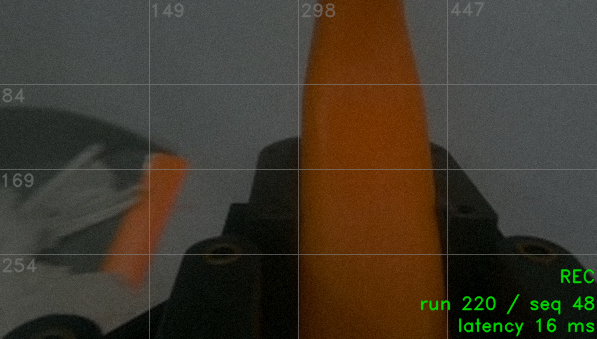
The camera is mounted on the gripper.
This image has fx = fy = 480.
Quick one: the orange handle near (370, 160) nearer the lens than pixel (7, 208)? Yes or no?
Yes.
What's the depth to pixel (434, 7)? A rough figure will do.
25 centimeters.
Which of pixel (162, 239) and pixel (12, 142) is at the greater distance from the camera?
Pixel (12, 142).
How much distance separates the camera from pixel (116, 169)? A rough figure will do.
23 centimeters.
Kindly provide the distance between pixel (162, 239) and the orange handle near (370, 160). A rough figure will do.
15 centimeters.
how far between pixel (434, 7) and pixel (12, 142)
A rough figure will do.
24 centimeters.
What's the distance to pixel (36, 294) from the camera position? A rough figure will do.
21 centimeters.
